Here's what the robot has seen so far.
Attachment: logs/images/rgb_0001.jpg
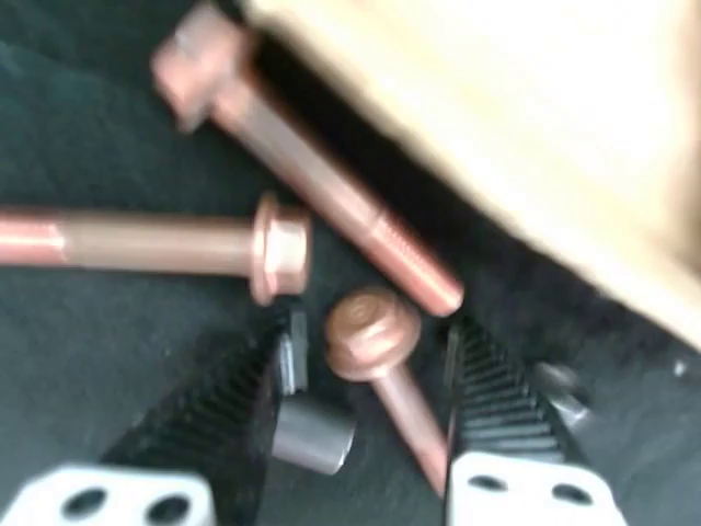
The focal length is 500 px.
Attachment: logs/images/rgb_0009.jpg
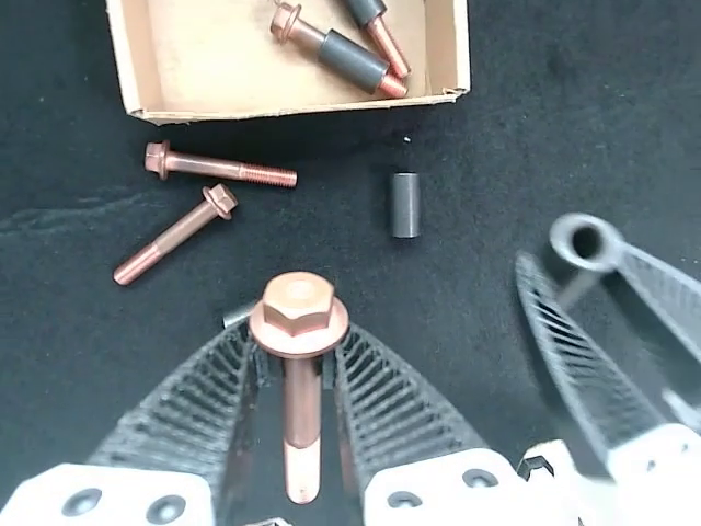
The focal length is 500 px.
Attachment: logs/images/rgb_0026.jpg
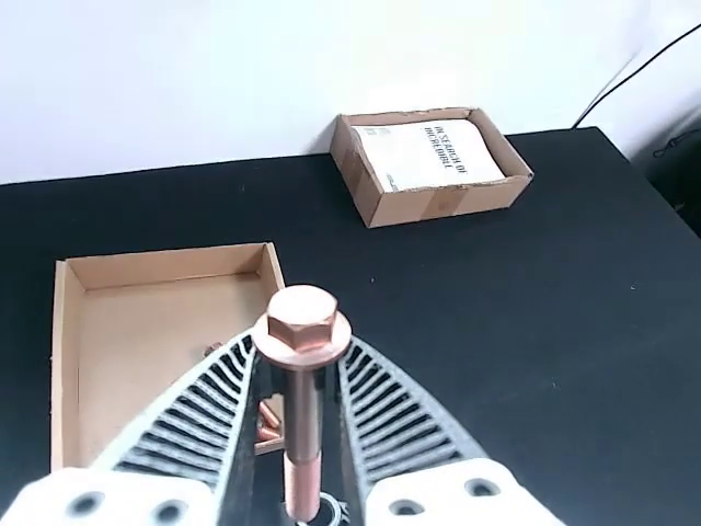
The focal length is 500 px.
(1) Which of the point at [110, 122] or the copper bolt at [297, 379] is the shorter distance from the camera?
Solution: The copper bolt at [297, 379].
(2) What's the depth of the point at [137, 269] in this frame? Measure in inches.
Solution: ~13.9 inches.
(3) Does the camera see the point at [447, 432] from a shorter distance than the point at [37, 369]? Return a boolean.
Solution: True
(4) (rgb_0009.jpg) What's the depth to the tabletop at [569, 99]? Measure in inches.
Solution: ~10.5 inches.
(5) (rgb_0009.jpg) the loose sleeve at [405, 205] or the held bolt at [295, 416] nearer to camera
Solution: The held bolt.
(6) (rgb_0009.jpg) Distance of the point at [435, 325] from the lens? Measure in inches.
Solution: ~11.1 inches.
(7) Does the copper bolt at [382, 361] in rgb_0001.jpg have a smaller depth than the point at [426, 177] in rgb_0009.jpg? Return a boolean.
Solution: True
